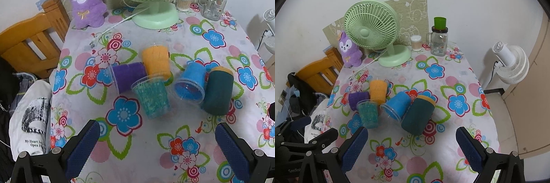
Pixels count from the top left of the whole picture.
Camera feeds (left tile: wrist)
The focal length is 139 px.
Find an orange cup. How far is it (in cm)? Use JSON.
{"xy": [156, 61], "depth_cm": 31.5}
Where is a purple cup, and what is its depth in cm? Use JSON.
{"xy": [128, 78], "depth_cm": 28.9}
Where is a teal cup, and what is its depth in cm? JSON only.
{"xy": [153, 97], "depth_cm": 27.3}
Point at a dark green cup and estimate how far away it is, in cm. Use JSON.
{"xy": [218, 92], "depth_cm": 28.7}
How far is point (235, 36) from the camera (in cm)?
44.9
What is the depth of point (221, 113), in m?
0.289
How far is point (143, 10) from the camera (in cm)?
43.0
